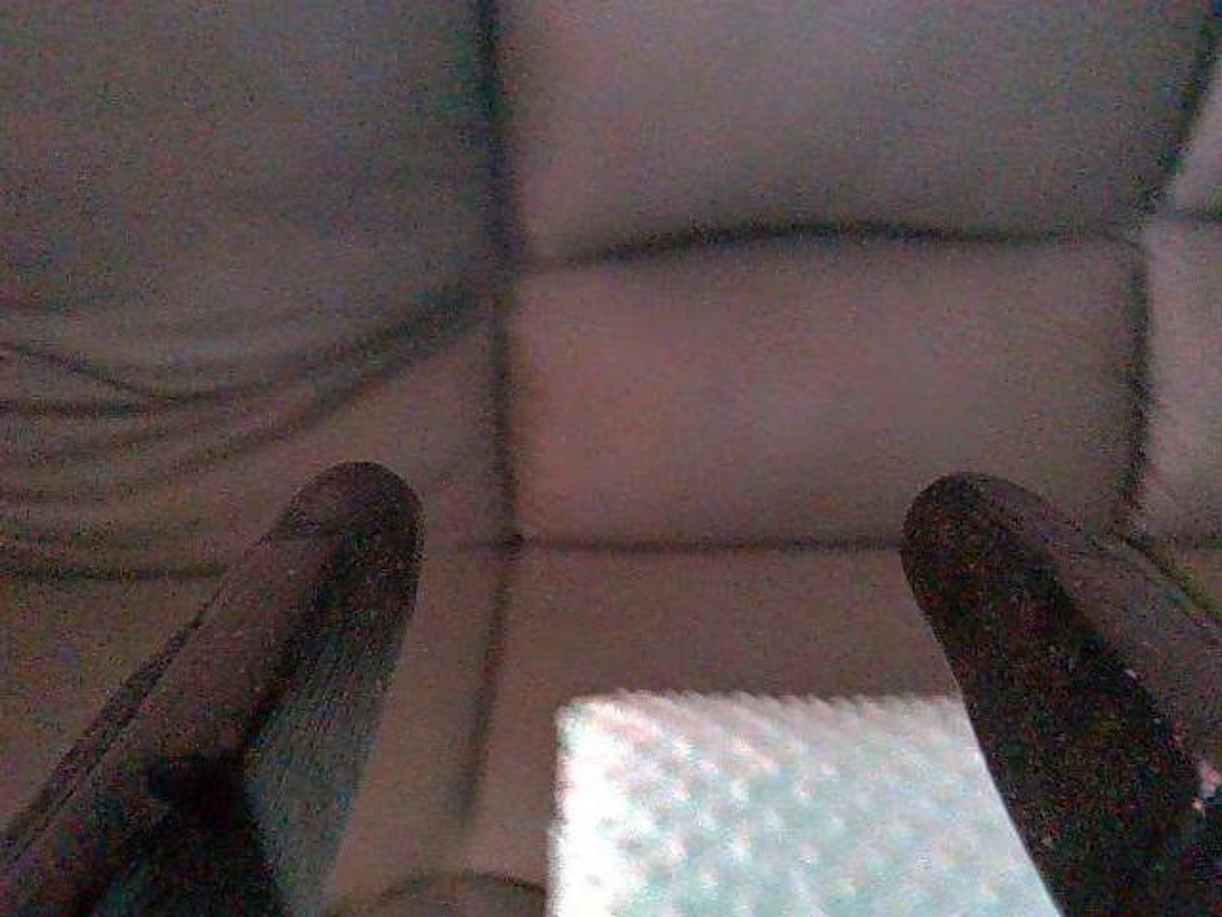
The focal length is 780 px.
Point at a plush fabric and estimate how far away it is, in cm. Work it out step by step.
Pixel: (961, 115)
Opposite edges: (510, 129), (1180, 129)
Size in pixels = 1180 - 510 = 670 px
True size ~ 49.7 cm
Depth = focal length * true size / size in pixels = 780 * 49.7 / 670 = 57.9 cm
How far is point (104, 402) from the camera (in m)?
0.531
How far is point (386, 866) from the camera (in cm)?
40.7
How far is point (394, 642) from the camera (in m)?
0.089
